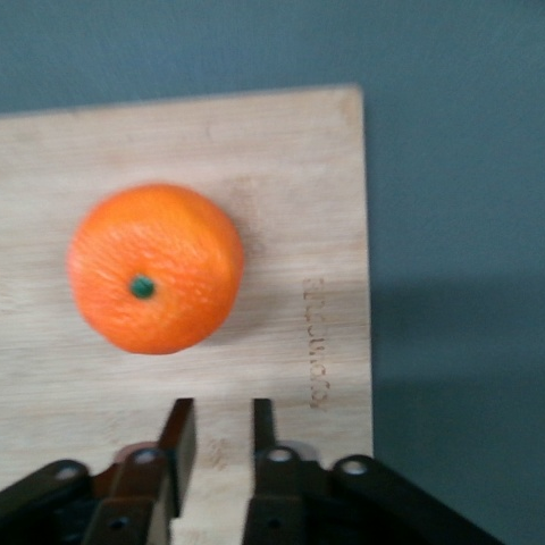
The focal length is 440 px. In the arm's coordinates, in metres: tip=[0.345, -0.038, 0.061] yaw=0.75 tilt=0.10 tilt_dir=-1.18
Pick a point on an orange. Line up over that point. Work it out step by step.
Orange: pixel (157, 268)
Spot straight below the gripper: (235, 378)
Gap right in the picture ≈ -0.021 m
Gap up in the picture ≈ 0.066 m
Picture right, in the arm's axes = (cos(yaw), sin(yaw)) = (cos(0.75), sin(0.75)) = (0.732, 0.682)
Picture up, in the arm's axes = (-sin(yaw), cos(yaw)) = (-0.682, 0.732)
Move = gap right * picture right + gap up * picture up = -0.021 * (0.732, 0.682) + 0.066 * (-0.682, 0.732) = (-0.060, 0.034) m
New position = tip + move = (0.345, -0.038) + (-0.060, 0.034) = (0.285, -0.004) m
Distance to move = sqrt((-0.060)^2 + 0.034^2) = 0.069 m
Already lined up (within 0.02 m)? 0.069 >= 0.02, so no
